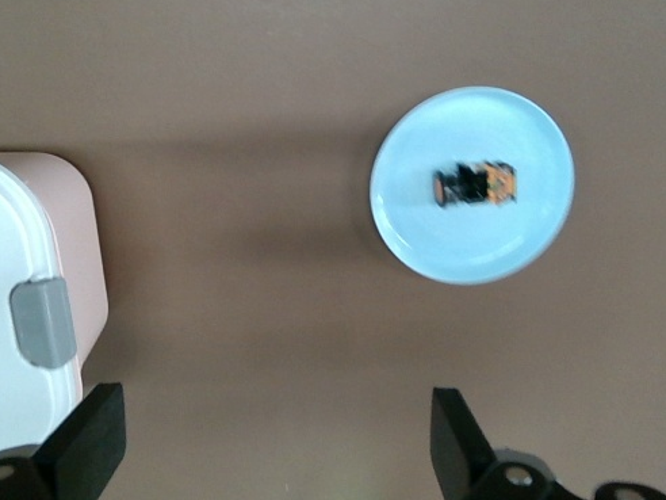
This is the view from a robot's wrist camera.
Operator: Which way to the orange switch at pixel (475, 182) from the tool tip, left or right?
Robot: Right, as far as I can tell.
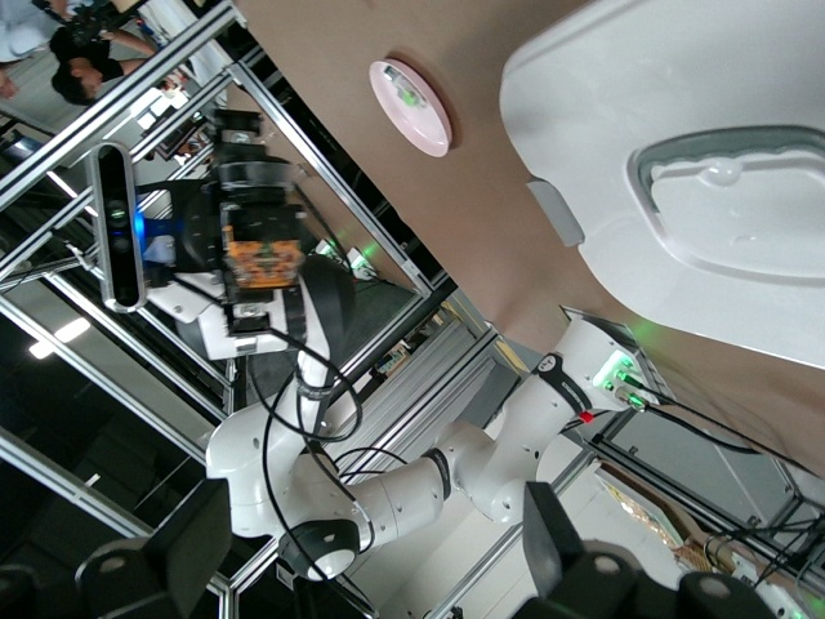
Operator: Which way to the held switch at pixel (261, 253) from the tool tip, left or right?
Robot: Left, as far as I can tell.
